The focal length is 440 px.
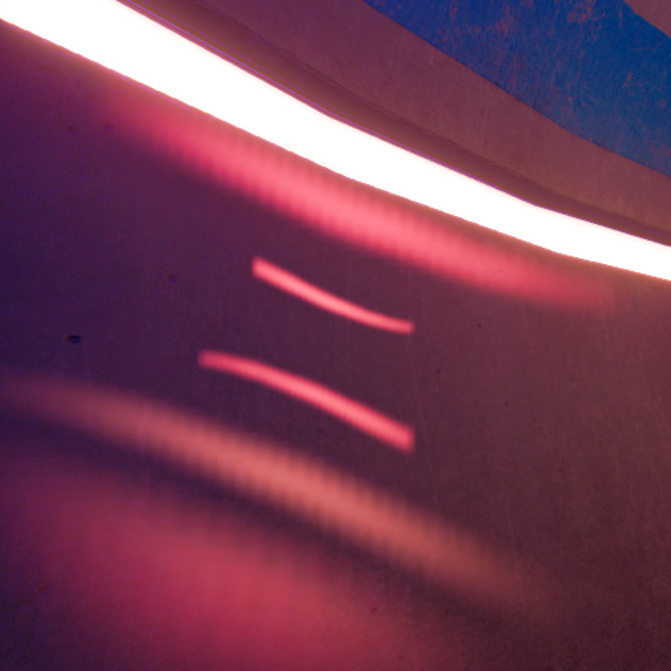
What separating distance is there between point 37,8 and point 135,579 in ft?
13.2

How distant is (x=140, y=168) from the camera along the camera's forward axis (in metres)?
3.12

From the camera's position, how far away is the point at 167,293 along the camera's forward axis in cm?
302

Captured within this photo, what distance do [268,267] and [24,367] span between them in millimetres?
1877

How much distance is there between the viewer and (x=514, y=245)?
19.6ft

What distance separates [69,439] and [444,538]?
3.25m

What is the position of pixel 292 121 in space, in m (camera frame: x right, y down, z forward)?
(-0.46, -2.24, 4.63)

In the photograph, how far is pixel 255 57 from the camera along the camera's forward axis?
4063mm

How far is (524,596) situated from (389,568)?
178 cm

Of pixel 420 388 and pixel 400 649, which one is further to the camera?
pixel 420 388

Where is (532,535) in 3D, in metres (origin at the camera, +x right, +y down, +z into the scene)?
(2.10, 2.14, 4.74)

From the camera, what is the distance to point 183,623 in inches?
101

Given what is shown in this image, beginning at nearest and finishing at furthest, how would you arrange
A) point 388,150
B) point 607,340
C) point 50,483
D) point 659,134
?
point 50,483 < point 388,150 < point 607,340 < point 659,134

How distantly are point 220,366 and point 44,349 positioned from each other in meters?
1.08

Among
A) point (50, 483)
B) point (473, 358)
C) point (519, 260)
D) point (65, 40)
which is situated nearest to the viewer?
point (50, 483)

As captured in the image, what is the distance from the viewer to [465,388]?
15.6 feet

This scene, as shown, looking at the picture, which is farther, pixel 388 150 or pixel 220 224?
pixel 388 150

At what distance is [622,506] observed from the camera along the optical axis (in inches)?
229

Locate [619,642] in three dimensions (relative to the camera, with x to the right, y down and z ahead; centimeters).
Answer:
(324, 352, 509)

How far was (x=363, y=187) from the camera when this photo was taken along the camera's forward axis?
15.0ft

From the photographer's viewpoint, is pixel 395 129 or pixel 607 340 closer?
pixel 395 129

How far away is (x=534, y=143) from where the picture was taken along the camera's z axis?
20.0 ft

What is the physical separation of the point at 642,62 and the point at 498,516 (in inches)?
263
